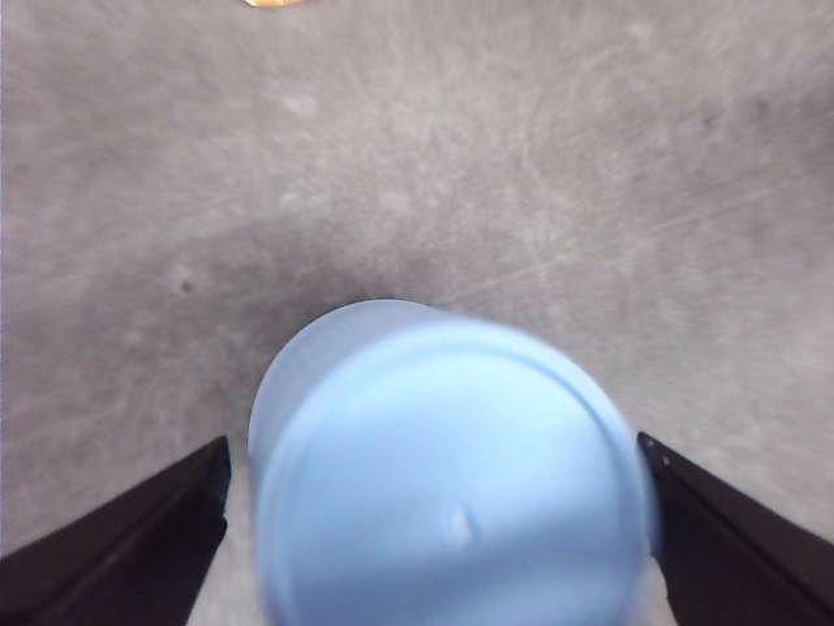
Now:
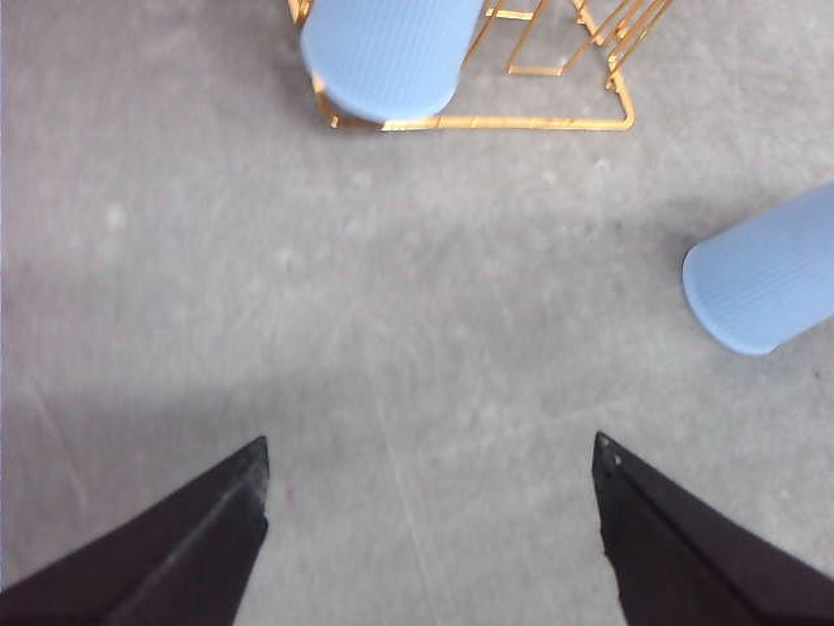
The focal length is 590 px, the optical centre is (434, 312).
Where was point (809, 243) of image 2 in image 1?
out of view
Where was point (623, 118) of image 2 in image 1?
out of view
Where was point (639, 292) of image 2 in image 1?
[794, 232]
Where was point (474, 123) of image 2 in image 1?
out of view
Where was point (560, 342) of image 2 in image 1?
[651, 346]
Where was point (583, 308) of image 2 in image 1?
[692, 278]
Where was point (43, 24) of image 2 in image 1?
out of view
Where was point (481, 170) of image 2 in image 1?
[514, 42]
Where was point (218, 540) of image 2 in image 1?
on the gripper
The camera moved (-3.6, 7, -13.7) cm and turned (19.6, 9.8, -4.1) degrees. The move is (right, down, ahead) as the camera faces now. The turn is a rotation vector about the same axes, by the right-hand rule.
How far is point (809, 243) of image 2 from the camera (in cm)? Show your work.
In image 1: out of view, so can't triangulate
Estimated depth ≈ 32.1 cm
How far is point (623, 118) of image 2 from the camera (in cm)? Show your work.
In image 1: out of view, so can't triangulate
Estimated depth ≈ 43.6 cm
